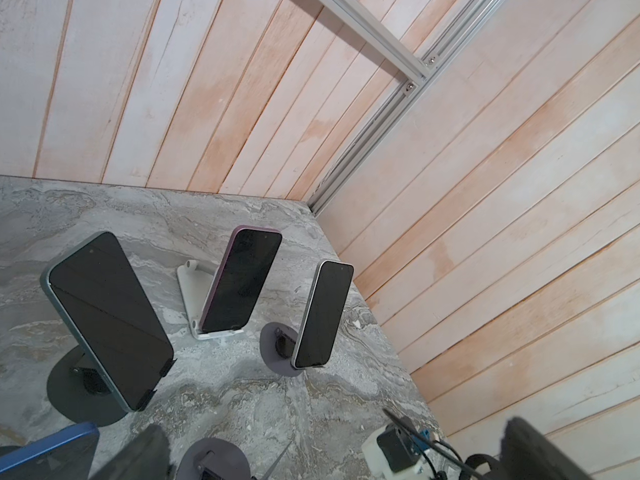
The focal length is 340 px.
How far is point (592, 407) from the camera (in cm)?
59.0
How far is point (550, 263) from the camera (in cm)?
61.7
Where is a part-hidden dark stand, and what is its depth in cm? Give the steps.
Location: (78, 395)
Endpoints: (58, 362), (100, 426)
Size in pixels = √((100 − 58)² + (426 − 362)²) = 77 px
Real size ≈ 7.3 cm
Distance = focal length × real size ÷ size in pixels = 340 × 7.3 ÷ 77 = 32.2 cm
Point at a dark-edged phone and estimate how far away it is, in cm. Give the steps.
Location: (254, 242)
Endpoints: (218, 330), (260, 227)
Size in pixels = √((260 − 218)² + (330 − 227)²) = 111 px
Real size ≈ 14.5 cm
Distance = focal length × real size ÷ size in pixels = 340 × 14.5 ÷ 111 = 44.4 cm
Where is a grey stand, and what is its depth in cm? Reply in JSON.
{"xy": [275, 361], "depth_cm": 50.7}
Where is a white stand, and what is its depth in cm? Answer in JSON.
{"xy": [193, 276], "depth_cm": 49.0}
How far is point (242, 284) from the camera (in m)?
0.440
